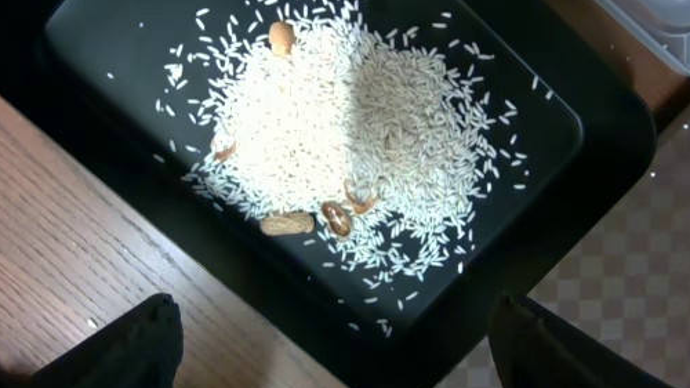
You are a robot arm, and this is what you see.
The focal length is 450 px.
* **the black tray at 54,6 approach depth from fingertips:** 161 millimetres
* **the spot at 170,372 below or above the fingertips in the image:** below
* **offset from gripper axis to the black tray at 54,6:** left: 138 millimetres, then up: 43 millimetres
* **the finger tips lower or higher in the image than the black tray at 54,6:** lower
